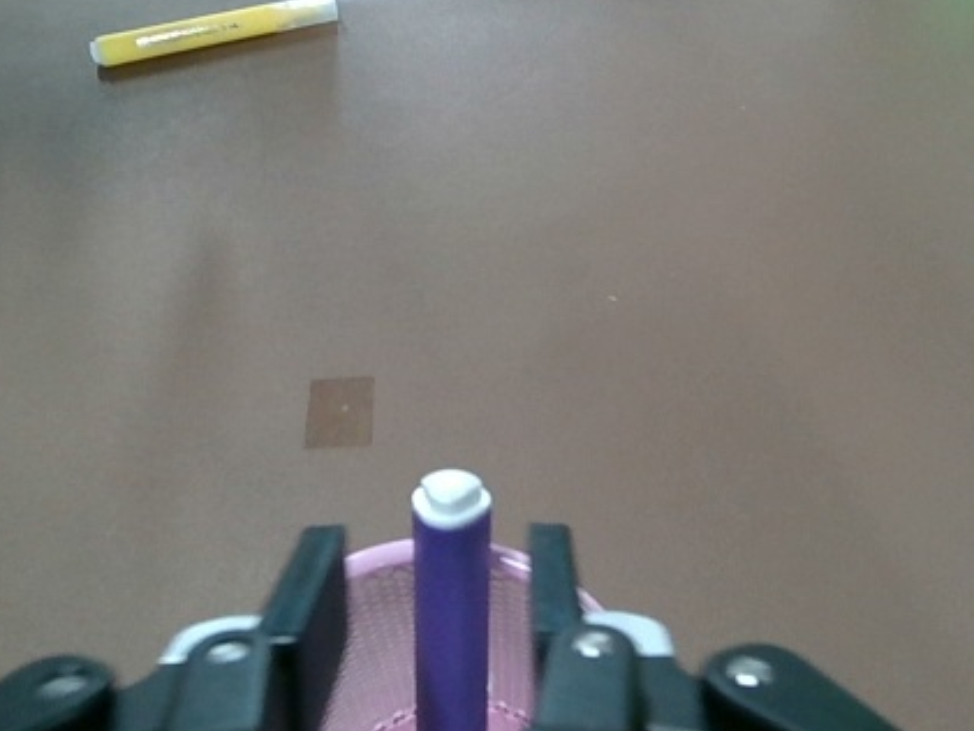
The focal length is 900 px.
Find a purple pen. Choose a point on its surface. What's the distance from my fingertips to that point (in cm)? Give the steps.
Where the fingertips would meet: pixel (436, 575), depth: about 16.4 cm
Purple pen: pixel (452, 503), depth: about 16.1 cm
Ahead = object depth - fingertip depth = 16.1 - 16.4 = -0.3 cm
Right of the fingertips: about 0.3 cm
Down from the fingertips: about -1.4 cm
Total distance = sqrt(ahead^2 + right^2 + down^2) = sqrt((-0.3)^2 + 0.3^2 + (-1.4)^2) = 1.5 cm
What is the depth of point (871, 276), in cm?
36.6
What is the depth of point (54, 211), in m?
0.405
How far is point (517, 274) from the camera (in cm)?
37.2
